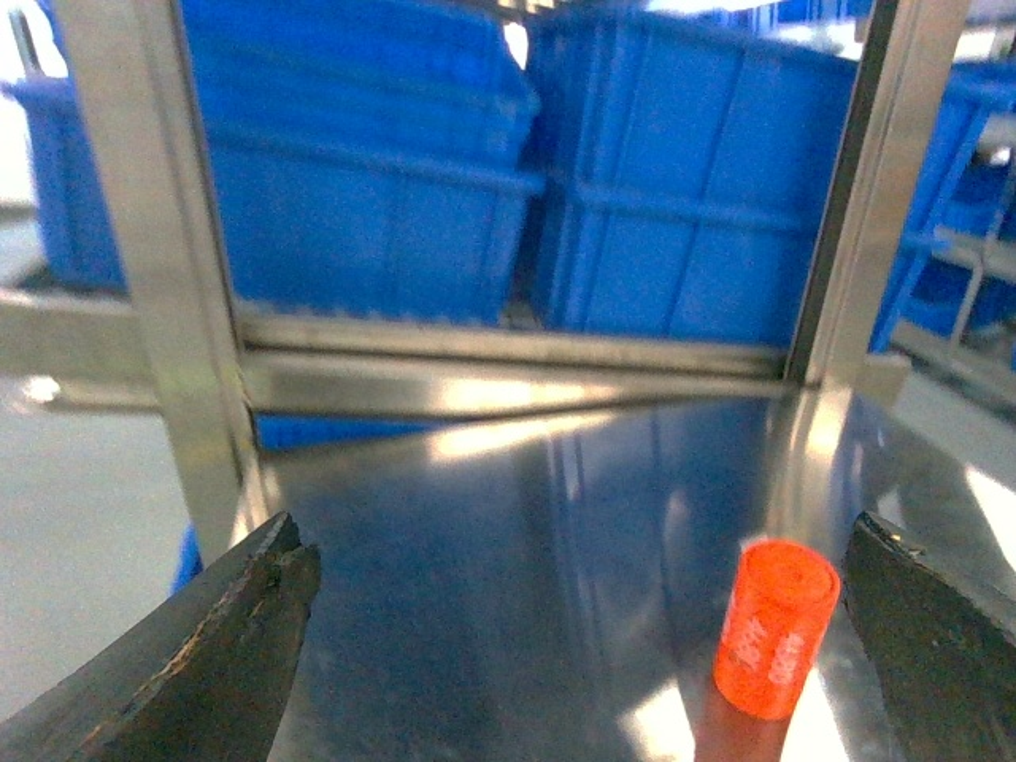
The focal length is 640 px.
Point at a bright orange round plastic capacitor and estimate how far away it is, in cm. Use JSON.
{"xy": [785, 596], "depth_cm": 30.0}
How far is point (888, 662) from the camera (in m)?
0.09
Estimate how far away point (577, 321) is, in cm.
68.1
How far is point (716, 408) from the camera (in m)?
0.65
